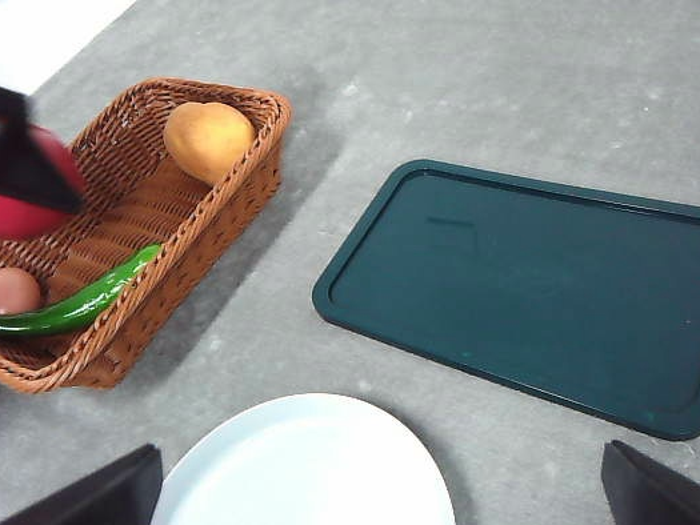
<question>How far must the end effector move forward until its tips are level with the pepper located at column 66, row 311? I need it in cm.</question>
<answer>30.9 cm</answer>
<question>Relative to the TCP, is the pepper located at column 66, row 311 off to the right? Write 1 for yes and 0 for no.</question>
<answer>0</answer>
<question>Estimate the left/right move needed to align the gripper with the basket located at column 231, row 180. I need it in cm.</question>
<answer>11.0 cm to the left</answer>
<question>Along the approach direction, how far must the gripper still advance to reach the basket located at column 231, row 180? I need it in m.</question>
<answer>0.343 m</answer>
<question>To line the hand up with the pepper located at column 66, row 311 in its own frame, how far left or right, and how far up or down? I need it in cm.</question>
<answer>23.0 cm to the left and 8.3 cm down</answer>
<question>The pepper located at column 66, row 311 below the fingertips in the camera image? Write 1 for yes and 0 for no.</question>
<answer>0</answer>
